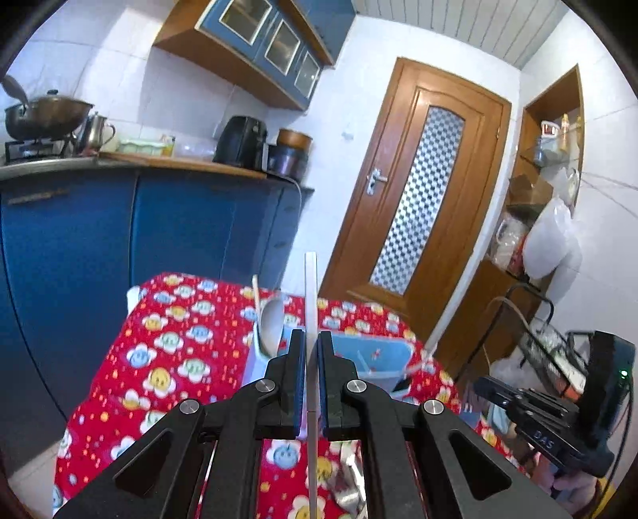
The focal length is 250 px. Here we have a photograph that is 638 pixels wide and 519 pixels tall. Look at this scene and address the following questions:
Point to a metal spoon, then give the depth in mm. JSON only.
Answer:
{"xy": [270, 323], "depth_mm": 229}

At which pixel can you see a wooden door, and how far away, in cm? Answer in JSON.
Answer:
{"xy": [414, 192], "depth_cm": 139.4}

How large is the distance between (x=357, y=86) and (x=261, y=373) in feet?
5.866

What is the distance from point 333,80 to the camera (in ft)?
4.388

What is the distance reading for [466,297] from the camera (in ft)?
4.297

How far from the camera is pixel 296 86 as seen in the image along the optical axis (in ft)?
3.872

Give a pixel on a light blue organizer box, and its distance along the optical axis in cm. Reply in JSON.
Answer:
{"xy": [375, 355], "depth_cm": 29.3}

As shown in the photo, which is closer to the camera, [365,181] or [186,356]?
[186,356]

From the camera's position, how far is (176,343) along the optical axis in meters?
0.292

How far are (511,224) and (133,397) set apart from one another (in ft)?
5.147

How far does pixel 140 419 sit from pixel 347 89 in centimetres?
186.8

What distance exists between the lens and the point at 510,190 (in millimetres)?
1062

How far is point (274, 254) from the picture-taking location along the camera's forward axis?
1.510 m

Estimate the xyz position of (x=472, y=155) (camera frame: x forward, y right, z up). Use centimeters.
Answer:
(120.1, 101.6, 75.3)

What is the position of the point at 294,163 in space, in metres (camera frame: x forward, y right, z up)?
(1.383, -0.115, 0.660)

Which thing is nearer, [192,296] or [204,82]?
[192,296]

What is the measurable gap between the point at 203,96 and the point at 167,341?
50.78 inches

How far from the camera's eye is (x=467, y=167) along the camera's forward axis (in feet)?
4.055

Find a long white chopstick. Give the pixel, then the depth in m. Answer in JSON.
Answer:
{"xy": [310, 288], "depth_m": 0.136}

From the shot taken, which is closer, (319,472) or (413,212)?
(319,472)

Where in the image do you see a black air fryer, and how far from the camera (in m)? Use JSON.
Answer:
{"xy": [241, 142], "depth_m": 1.051}

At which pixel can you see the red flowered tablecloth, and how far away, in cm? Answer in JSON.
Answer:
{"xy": [179, 339], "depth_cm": 30.1}

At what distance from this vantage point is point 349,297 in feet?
5.522
